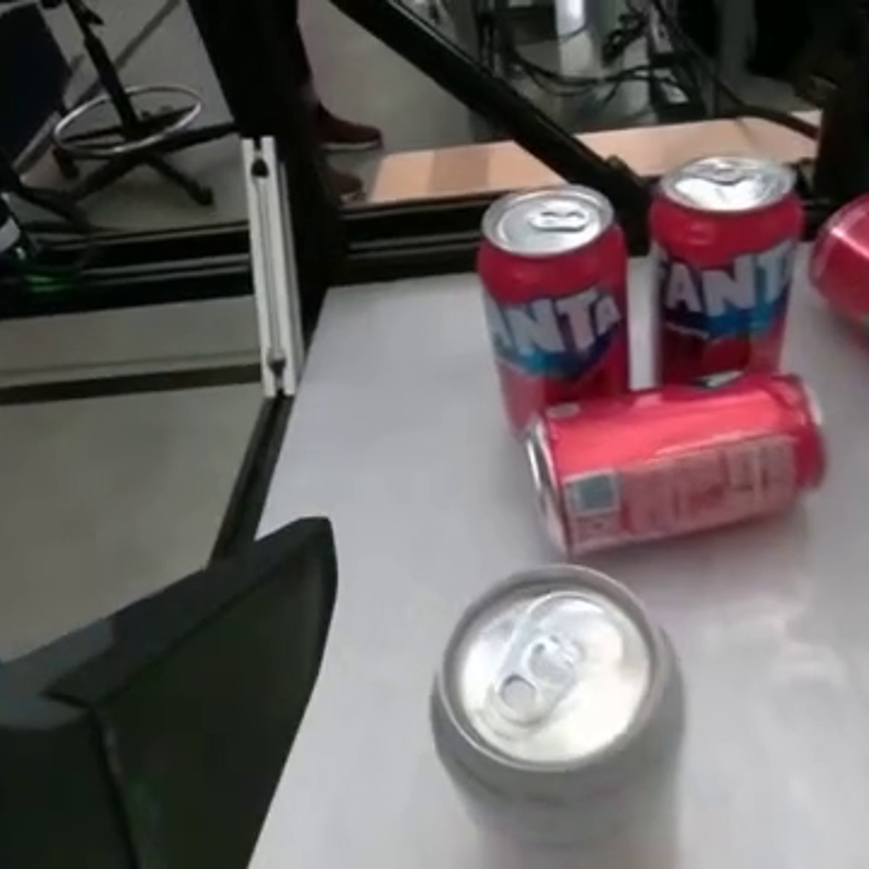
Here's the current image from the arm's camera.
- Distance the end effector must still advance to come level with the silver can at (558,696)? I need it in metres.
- 0.053 m
